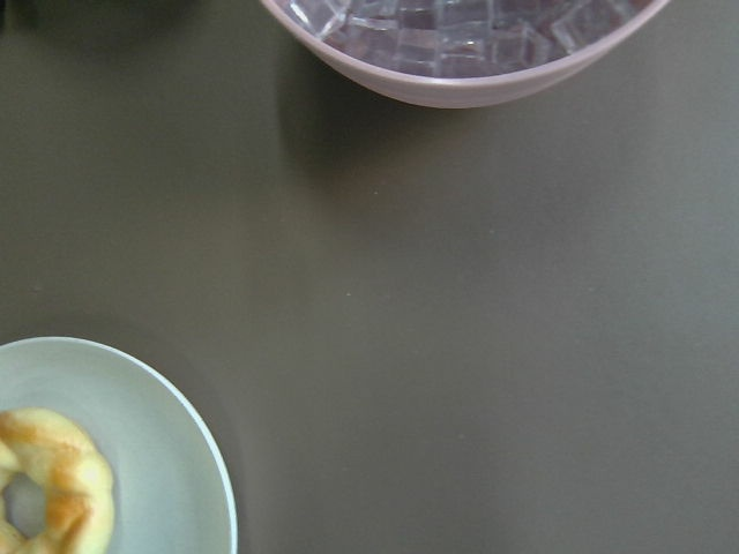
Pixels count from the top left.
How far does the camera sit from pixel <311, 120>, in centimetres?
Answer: 30.8
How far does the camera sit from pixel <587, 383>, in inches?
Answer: 11.1
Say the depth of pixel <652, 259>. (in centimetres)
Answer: 28.2
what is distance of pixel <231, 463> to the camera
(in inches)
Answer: 11.8
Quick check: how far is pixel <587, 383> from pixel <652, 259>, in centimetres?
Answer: 7.5
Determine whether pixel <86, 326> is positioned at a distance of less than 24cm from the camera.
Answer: nope
